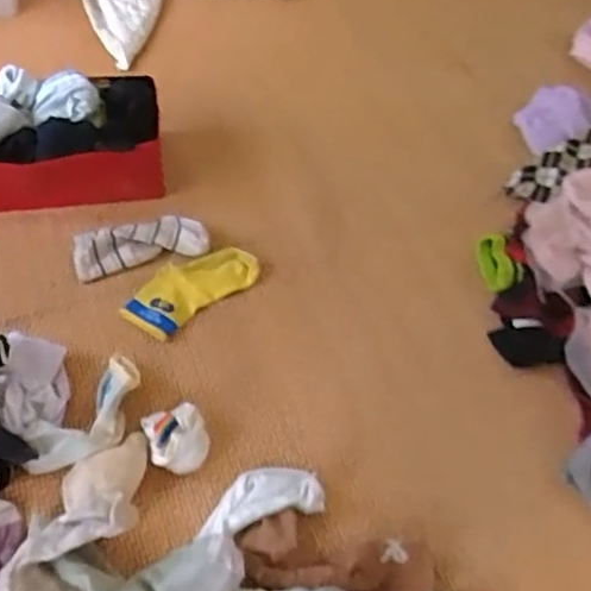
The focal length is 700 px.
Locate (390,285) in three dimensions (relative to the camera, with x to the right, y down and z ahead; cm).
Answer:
(11.1, -1.2, 82.4)

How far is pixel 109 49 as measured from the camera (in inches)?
39.03

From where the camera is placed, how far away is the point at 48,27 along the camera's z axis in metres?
1.038

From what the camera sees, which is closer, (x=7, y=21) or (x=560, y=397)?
(x=560, y=397)

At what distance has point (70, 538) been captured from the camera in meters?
0.558

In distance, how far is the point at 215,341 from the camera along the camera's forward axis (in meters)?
0.749

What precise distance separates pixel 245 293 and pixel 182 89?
0.414m

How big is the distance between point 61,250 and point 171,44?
0.416 metres

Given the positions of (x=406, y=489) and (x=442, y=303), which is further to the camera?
(x=442, y=303)

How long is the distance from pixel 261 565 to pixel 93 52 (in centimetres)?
77.7

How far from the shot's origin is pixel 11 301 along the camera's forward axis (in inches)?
29.43

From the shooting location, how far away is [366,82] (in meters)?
1.051

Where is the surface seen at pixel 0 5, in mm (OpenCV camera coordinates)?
(-435, -428, 990)

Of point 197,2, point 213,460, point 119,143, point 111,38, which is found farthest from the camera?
point 197,2

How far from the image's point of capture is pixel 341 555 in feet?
2.031

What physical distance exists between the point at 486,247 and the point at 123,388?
1.433 feet

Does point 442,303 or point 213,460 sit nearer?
point 213,460

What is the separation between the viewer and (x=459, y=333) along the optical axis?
2.570ft

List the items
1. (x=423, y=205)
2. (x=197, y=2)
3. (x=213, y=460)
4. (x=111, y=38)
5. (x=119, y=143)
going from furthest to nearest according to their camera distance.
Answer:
(x=197, y=2), (x=111, y=38), (x=423, y=205), (x=119, y=143), (x=213, y=460)

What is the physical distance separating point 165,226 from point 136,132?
0.372 feet

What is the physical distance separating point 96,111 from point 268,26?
0.434 m

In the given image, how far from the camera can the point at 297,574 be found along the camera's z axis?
61.4 centimetres

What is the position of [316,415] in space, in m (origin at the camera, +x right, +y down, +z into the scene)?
(0.021, 0.121, 0.714)
